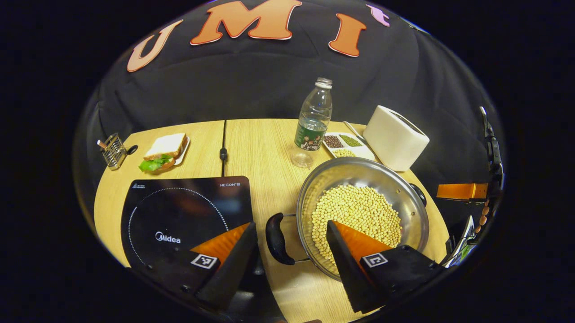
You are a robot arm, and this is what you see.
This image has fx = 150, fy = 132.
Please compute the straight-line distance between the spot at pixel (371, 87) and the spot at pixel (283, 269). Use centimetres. about 73.4 centimetres
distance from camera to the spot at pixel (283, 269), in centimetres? about 16.5 centimetres
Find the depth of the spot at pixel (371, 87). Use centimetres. about 45.9 centimetres
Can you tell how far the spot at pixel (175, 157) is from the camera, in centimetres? about 28.6 centimetres
